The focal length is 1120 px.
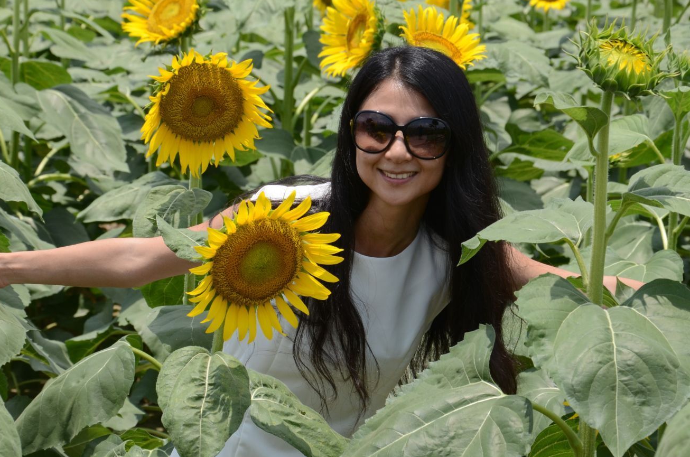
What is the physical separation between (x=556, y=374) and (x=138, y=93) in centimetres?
308

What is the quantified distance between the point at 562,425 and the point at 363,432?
278mm

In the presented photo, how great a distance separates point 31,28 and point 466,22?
2.60m

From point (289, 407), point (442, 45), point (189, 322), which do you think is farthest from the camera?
point (442, 45)

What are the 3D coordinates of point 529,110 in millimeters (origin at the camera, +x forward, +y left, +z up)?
(4223, -696, 444)

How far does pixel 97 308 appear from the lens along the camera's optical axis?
3747 mm

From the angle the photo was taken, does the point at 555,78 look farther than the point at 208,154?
Yes

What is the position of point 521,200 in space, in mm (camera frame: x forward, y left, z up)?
(3443, -543, 86)

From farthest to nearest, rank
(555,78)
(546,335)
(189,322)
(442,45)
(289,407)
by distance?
(555,78) > (442,45) > (189,322) > (289,407) > (546,335)

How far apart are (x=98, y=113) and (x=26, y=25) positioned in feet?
2.29

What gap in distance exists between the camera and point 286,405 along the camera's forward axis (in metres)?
1.74

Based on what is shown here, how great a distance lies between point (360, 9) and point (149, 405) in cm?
135

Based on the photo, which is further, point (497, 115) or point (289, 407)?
point (497, 115)

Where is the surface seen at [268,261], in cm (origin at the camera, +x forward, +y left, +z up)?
(165, 11, -5)

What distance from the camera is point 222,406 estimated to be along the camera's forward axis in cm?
158

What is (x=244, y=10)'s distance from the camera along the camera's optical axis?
3467mm

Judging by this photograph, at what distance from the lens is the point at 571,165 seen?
10.7 ft

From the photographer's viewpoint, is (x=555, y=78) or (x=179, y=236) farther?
(x=555, y=78)

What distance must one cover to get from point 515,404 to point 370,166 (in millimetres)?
785

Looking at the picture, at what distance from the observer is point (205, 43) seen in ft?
14.6

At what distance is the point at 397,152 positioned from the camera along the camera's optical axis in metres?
2.12

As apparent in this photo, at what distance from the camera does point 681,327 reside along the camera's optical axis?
147 cm

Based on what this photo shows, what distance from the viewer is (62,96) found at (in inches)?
131
